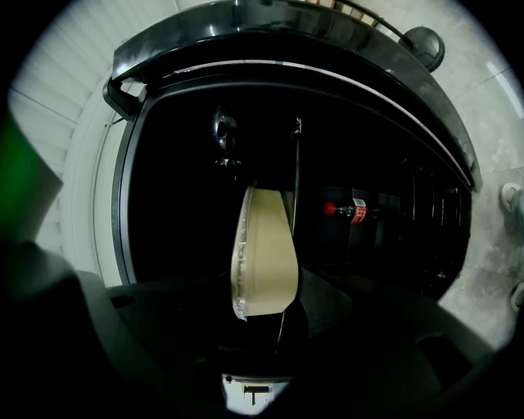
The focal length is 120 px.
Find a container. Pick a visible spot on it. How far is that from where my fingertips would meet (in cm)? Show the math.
Where the fingertips would meet: pixel (256, 265), depth: about 10.7 cm
Container: pixel (264, 254), depth: about 9.0 cm
Forward = object depth - fingertip depth = 9.0 - 10.7 = -1.7 cm
Right of the fingertips: about 0.7 cm
Down from the fingertips: about -1.8 cm
Total distance = sqrt(forward^2 + right^2 + down^2) = sqrt((-1.7)^2 + 0.7^2 + (-1.8)^2) = 2.6 cm
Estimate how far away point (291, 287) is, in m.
0.082
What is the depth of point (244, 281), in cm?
7.9
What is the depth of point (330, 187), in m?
0.333
